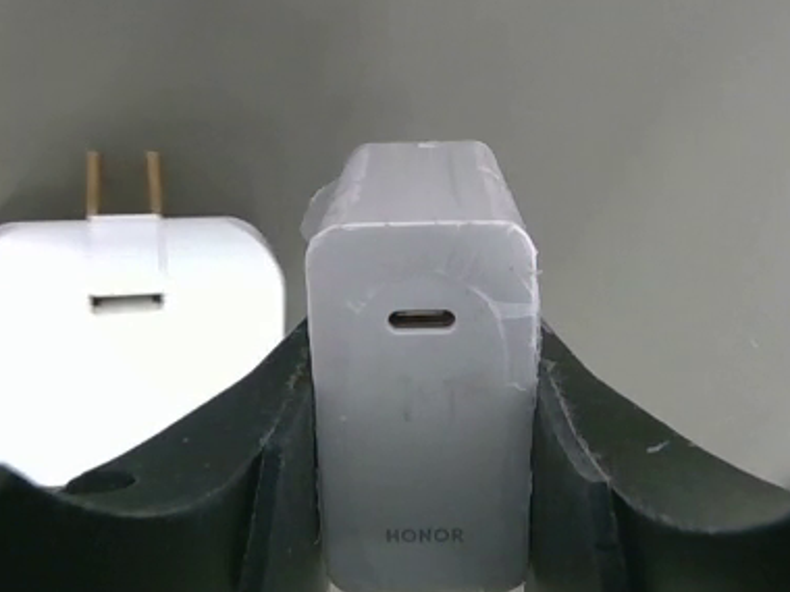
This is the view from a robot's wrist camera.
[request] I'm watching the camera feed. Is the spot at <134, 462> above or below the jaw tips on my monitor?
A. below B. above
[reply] A.
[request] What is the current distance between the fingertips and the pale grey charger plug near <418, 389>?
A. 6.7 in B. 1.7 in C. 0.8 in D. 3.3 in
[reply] B.
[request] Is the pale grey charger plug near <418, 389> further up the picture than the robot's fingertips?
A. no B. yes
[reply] A.
